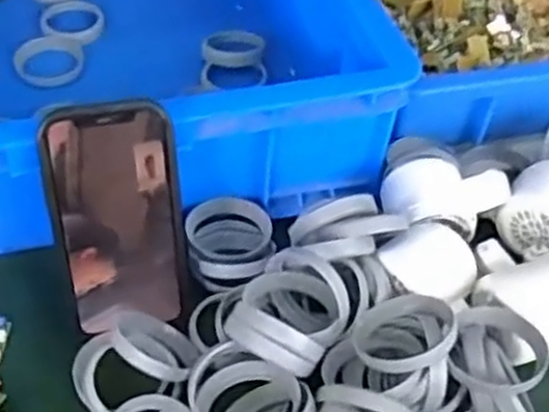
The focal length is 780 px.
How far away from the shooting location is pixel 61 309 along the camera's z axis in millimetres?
502

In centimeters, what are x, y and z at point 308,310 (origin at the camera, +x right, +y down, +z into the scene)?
(2.2, 6.8, 50.1)

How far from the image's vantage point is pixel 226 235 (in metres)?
0.557

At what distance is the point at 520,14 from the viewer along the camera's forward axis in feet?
2.309

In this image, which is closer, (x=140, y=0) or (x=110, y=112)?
(x=110, y=112)

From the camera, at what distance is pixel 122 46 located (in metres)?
0.718

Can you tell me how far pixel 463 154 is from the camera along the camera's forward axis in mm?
641

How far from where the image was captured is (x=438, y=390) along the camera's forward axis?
1.425 ft

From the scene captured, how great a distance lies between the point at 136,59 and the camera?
0.704 metres

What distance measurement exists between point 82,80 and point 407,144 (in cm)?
28.2

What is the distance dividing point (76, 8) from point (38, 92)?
13.1cm

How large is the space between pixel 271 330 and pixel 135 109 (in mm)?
148

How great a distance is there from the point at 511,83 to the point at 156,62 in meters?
0.301

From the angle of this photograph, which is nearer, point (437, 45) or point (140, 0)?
point (437, 45)

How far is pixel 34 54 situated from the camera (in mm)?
704

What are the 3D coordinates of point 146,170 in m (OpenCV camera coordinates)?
(-0.077, -0.021, 0.465)

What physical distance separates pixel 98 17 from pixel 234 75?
6.12 inches

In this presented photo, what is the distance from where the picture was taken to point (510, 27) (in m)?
0.679

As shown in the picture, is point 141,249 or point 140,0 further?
point 140,0

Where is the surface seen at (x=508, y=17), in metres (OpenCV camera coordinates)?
(0.200, -0.161, 0.698)

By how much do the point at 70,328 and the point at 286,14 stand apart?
357mm

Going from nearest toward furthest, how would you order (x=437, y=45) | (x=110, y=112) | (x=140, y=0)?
(x=110, y=112) → (x=437, y=45) → (x=140, y=0)

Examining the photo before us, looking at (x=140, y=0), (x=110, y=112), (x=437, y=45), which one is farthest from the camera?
(x=140, y=0)
